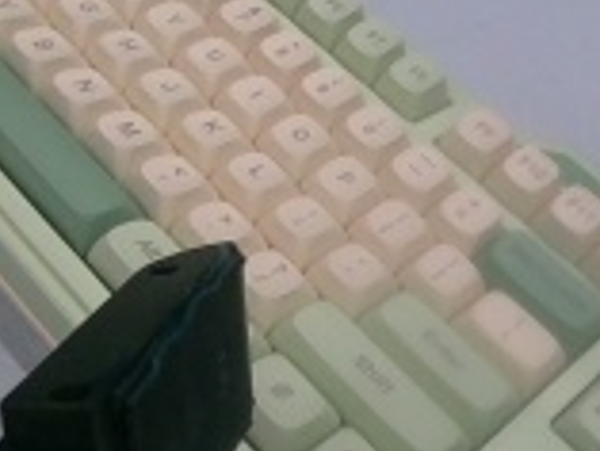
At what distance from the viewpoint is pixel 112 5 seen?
0.878ft

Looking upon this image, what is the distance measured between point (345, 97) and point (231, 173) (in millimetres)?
45

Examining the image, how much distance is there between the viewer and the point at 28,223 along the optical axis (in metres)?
0.21

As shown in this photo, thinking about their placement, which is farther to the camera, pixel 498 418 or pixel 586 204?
pixel 586 204

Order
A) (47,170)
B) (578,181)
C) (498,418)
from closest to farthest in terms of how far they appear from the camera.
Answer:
(498,418), (47,170), (578,181)

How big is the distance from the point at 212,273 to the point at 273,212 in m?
0.12

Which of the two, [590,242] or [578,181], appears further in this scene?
[578,181]

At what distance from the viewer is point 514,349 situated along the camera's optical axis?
0.20 m

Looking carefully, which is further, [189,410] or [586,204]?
[586,204]

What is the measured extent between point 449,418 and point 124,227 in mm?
87

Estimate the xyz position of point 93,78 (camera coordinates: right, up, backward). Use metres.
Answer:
(-0.053, 0.039, -0.238)

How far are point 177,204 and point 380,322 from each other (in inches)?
2.28

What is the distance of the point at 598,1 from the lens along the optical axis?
39.7cm

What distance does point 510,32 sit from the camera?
35.9 cm

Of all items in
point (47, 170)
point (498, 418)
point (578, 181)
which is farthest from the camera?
point (578, 181)

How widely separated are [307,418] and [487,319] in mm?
54

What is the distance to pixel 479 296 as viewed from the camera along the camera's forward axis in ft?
0.69

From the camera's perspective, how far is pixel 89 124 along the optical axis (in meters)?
0.23

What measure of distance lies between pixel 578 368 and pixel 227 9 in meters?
0.15

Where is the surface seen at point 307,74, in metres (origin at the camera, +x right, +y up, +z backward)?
(0.004, 0.045, -0.254)

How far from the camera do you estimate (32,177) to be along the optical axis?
0.705 feet

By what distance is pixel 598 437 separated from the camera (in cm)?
18.3

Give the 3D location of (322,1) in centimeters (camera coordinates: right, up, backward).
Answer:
(0.9, 7.1, -27.2)
